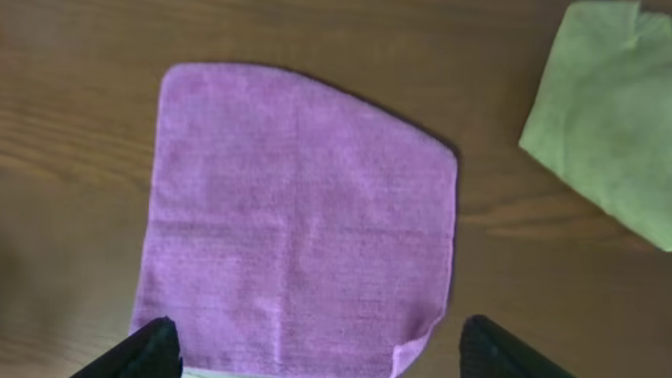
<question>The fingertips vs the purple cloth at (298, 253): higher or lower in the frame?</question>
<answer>lower</answer>
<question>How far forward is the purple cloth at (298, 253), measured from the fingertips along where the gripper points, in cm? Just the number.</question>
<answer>26.6</answer>
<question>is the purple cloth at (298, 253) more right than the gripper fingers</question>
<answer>nope</answer>
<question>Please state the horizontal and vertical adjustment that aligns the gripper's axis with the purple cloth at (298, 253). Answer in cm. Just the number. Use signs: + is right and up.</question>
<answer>[-1.6, -14.6]</answer>
